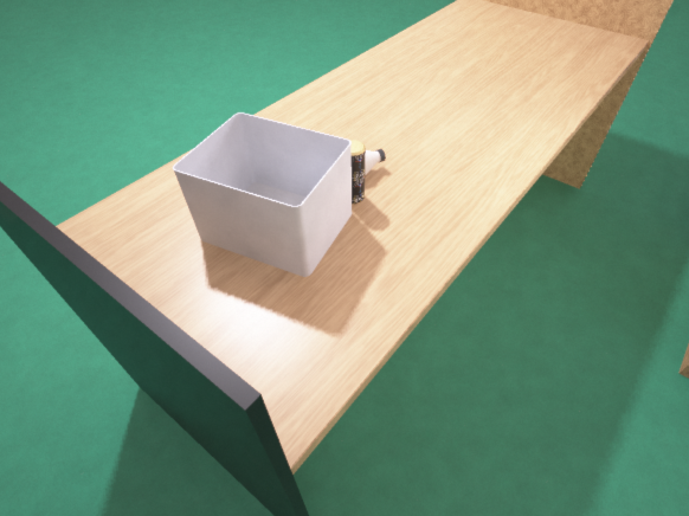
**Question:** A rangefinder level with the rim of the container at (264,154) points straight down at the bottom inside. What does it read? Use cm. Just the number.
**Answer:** 17.4

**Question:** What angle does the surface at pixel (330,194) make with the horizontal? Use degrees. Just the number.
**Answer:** 90

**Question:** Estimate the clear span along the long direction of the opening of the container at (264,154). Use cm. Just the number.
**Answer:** 25.8

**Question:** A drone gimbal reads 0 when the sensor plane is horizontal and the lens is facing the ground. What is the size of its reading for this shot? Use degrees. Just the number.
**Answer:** 43

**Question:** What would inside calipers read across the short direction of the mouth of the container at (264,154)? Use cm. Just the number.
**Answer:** 21.1

